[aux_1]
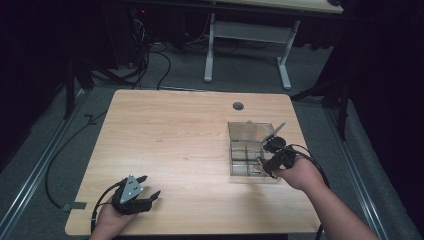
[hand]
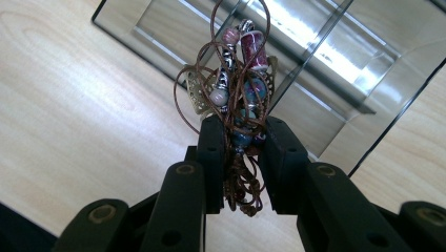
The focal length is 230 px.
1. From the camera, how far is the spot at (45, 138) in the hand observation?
The spot at (45, 138) in the hand observation sits about 18.9 cm away.
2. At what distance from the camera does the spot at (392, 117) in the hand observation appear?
That's 18.1 cm.
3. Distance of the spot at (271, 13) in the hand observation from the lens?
17.2 cm or so.
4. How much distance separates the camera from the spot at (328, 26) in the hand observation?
Estimated at 17.2 cm.
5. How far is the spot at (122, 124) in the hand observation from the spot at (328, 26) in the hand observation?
Approximately 17.9 cm.
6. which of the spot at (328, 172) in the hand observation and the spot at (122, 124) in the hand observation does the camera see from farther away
That's the spot at (122, 124) in the hand observation.
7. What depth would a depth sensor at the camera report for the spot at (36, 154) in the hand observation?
Its depth is about 19.0 cm.
